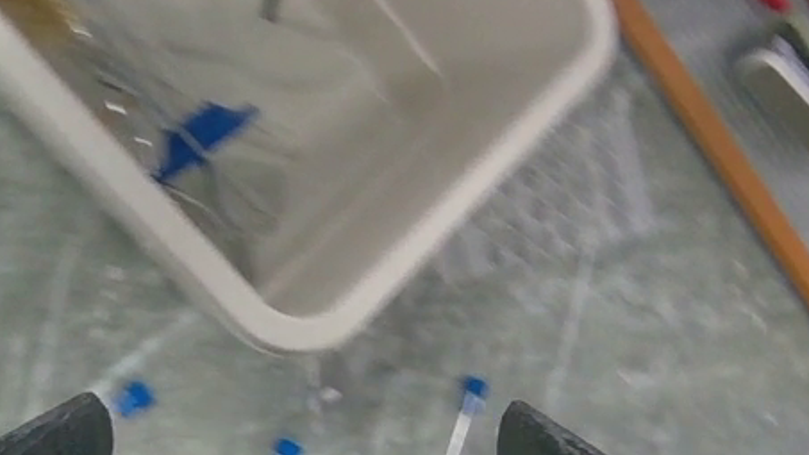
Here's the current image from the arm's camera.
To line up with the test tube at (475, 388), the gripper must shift right.
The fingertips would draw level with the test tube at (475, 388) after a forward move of 6.7 in.
